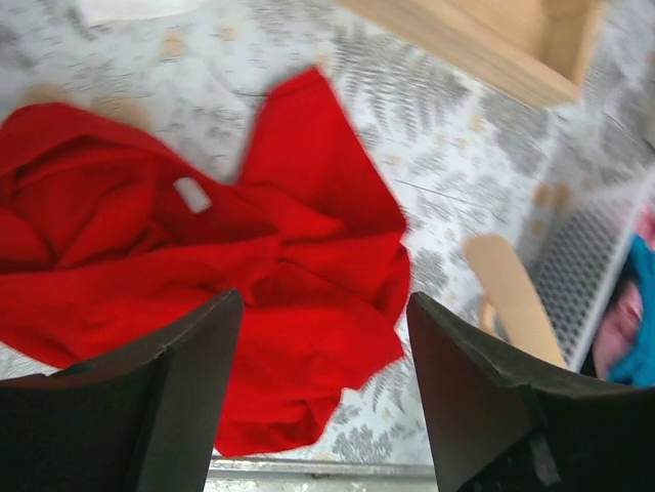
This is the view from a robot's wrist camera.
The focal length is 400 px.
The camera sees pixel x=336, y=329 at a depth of 30 cm.
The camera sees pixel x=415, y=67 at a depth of 37 cm.
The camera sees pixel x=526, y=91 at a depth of 41 cm.
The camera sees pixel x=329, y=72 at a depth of 33 cm.
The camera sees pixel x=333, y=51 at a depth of 33 cm.
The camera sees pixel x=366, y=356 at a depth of 32 cm.
